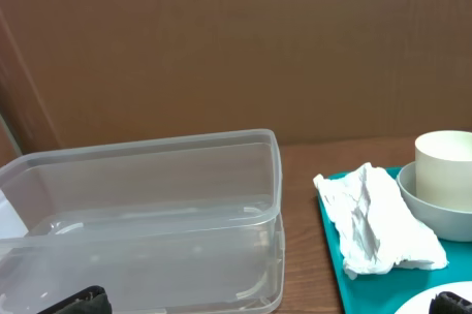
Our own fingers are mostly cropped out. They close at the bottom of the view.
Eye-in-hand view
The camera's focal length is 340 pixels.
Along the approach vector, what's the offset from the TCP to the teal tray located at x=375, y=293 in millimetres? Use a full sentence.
Projected onto the approach axis, the distance from the fingertips to the teal tray located at x=375, y=293 comes to 155 mm.
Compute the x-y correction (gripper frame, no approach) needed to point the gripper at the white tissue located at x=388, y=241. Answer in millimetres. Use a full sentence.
In the gripper's frame, pointing the fingers straight at the white tissue located at x=388, y=241 calls for a shift of 102 mm right and 99 mm down.
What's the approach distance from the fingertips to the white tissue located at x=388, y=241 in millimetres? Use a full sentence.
Depth-wise, along the approach, the white tissue located at x=388, y=241 lies in front of the fingers by 171 mm.
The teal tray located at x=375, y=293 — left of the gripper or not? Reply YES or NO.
NO.
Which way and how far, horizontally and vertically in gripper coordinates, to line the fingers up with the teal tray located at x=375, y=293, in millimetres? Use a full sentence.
To center the teal tray located at x=375, y=293 on the tool axis, the gripper moves 92 mm right and 144 mm down.
